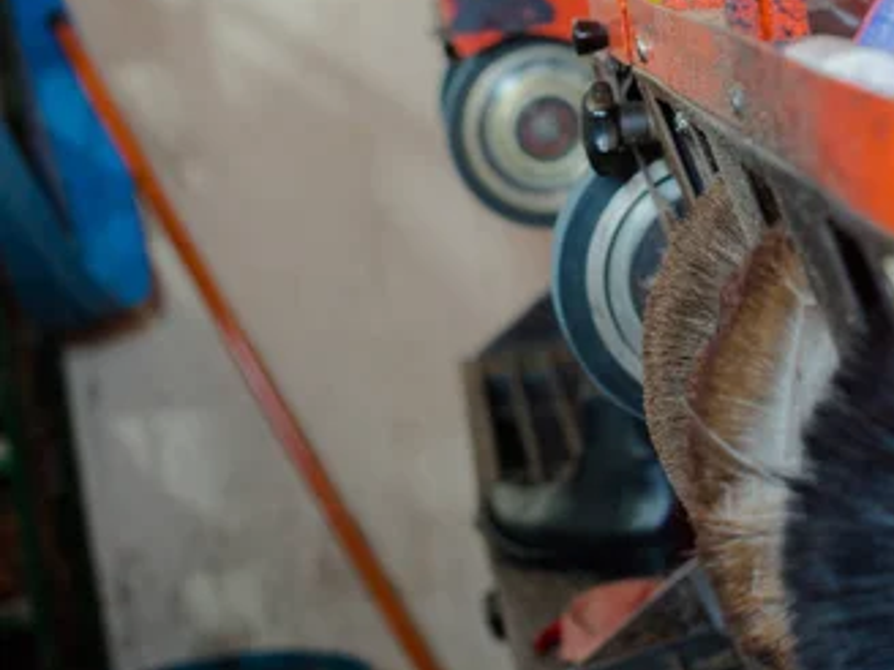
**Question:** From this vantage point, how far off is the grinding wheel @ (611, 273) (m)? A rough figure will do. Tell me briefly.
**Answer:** The grinding wheel @ (611, 273) sits 1.6 metres from the camera.

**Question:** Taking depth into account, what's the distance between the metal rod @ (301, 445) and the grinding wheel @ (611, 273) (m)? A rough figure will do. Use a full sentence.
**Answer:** The vector from the metal rod @ (301, 445) to the grinding wheel @ (611, 273) has a length of 1.2 metres.

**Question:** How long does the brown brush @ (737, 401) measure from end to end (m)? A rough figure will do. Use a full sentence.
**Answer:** The maximum extent of the brown brush @ (737, 401) is roughly 0.2 metres.

